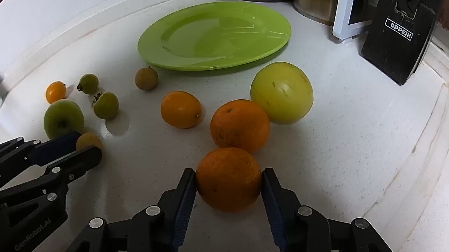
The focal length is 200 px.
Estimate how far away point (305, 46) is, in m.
0.249
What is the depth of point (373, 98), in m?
0.180
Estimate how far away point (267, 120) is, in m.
0.137
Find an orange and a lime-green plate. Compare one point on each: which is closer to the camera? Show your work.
Orange: at (228, 175), depth ≈ 10.4 cm
Lime-green plate: at (208, 36), depth ≈ 27.1 cm
Compare the depths: 10.4 < 27.1
Closer: orange
